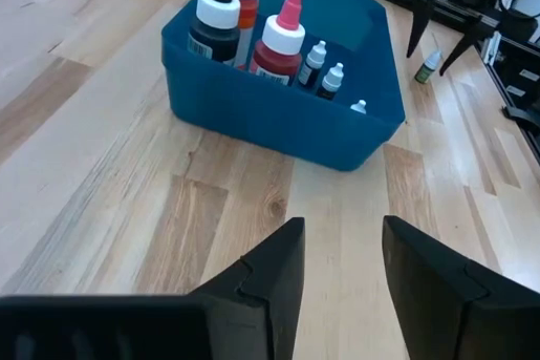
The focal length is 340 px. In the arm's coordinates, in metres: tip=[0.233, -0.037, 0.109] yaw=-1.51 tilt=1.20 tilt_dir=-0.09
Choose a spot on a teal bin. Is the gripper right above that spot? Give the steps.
Teal bin: at (270, 113)
Going straight down, the gripper lands at: (257, 357)
Error right in the picture: about -0.023 m (as if seen from straight overhead; perspective puts the point's pixel right of the landing spot)
Error up in the picture: about 0.155 m
Picture right, in the arm's axes = (cos(yaw), sin(yaw)) = (cos(-1.51), sin(-1.51)) = (0.061, -0.998)
Picture up, in the arm's axes = (-sin(yaw), cos(yaw)) = (0.998, 0.061)
Move = error right * picture right + error up * picture up = -0.023 * (0.061, -0.998) + 0.155 * (0.998, 0.061) = (0.153, 0.032) m
Target = tip + move = (0.233, -0.037) + (0.153, 0.032) = (0.386, -0.005) m
Length of the move = sqrt(0.153^2 + 0.032^2) = 0.156 m
Lined up (within 0.02 m)? 0.156 >= 0.02, so no
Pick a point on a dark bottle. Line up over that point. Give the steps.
Dark bottle: at (214, 27)
Going straight down, the gripper lands at: (257, 357)
Error right in the picture: about -0.075 m
Error up in the picture: about 0.165 m
Picture right, in the arm's axes = (cos(yaw), sin(yaw)) = (cos(-1.51), sin(-1.51)) = (0.061, -0.998)
Picture up, in the arm's axes = (-sin(yaw), cos(yaw)) = (0.998, 0.061)
Move = error right * picture right + error up * picture up = -0.075 * (0.061, -0.998) + 0.165 * (0.998, 0.061) = (0.160, 0.085) m
Target = tip + move = (0.233, -0.037) + (0.160, 0.085) = (0.393, 0.048) m
Length of the move = sqrt(0.160^2 + 0.085^2) = 0.181 m
Lined up before the move (within 0.02 m)? 0.181 >= 0.02, so no
